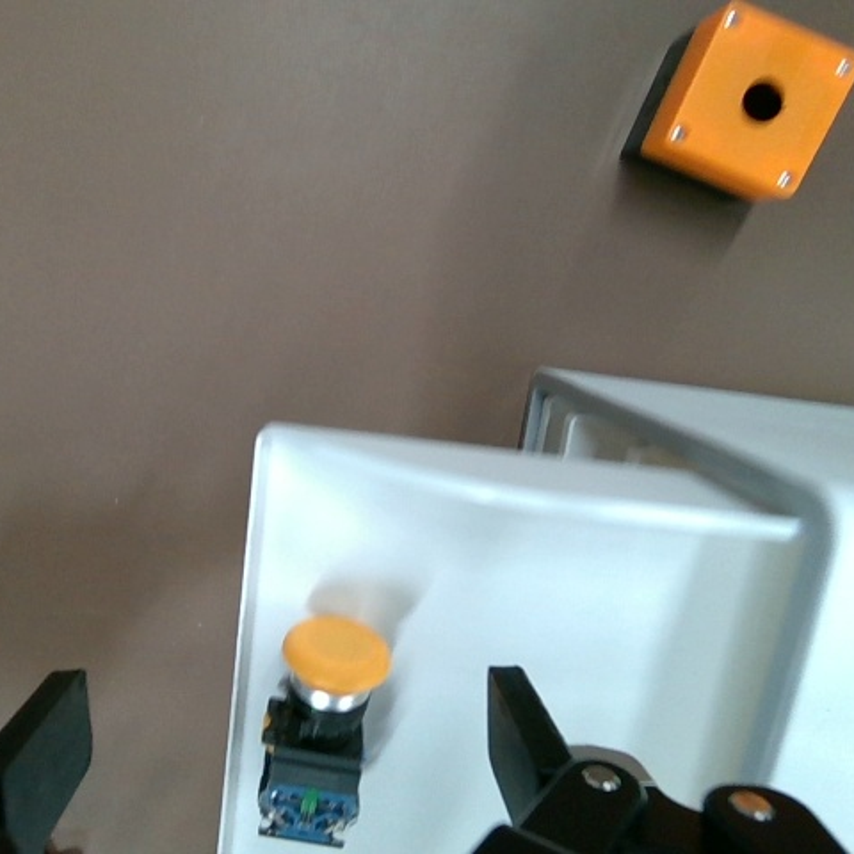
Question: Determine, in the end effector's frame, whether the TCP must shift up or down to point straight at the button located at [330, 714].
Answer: Down

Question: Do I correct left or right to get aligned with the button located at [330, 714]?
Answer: right

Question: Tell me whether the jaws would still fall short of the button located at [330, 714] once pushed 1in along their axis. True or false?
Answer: True

